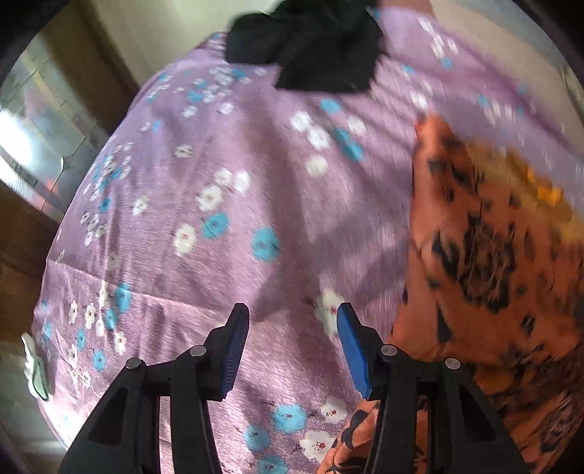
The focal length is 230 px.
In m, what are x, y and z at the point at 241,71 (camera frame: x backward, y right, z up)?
(-0.263, -0.078, 0.282)

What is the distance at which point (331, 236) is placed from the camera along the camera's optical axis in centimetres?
14.7

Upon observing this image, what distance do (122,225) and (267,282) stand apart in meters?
0.176

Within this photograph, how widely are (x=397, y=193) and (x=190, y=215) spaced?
0.167 m

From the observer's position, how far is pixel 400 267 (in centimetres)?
13.3

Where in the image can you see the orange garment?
(492, 255)

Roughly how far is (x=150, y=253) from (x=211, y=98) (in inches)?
9.05

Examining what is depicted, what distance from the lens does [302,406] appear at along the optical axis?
0.104 metres

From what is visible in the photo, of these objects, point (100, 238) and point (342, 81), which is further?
point (342, 81)

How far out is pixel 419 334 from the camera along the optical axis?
0.313 ft

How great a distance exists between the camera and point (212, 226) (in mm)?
163

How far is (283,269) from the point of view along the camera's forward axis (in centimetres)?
13.7

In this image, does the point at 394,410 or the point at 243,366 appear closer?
the point at 394,410

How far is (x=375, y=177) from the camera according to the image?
0.533 feet

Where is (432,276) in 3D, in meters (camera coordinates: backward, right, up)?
(-0.106, 0.078, -0.014)

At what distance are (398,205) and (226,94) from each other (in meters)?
0.262

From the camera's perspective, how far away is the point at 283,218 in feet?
0.504

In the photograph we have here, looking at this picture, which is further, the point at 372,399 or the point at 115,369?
the point at 115,369
